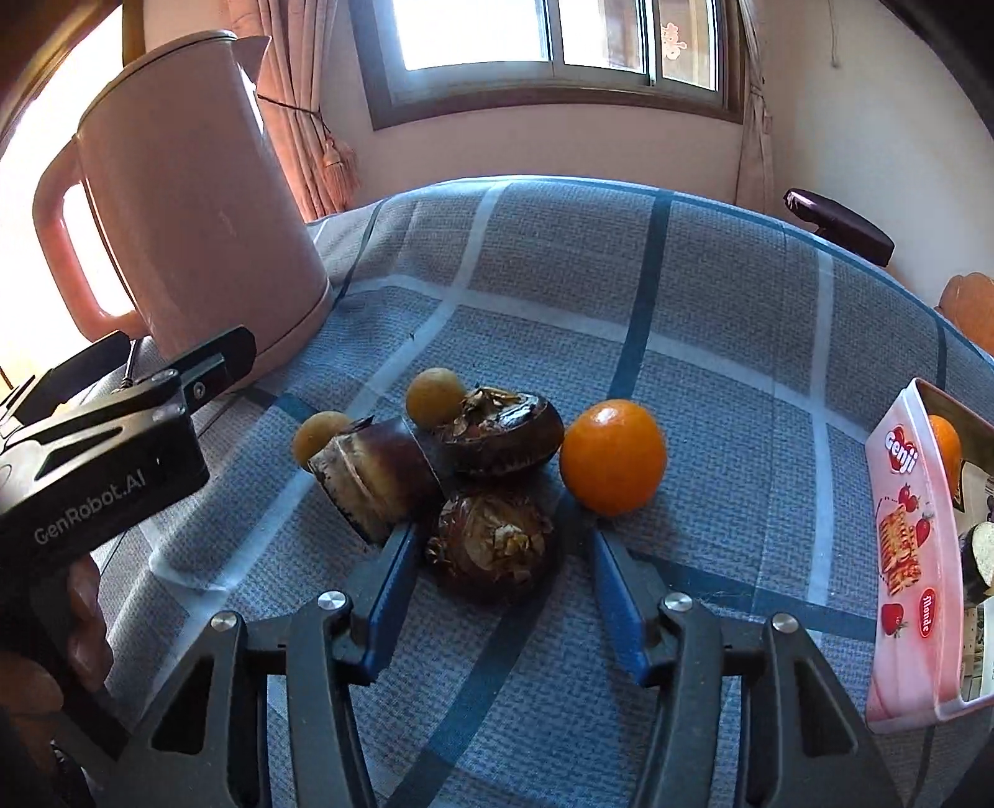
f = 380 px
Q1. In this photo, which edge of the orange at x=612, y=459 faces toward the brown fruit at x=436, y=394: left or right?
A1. Left

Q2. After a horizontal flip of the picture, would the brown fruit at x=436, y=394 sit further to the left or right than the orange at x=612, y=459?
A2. Right

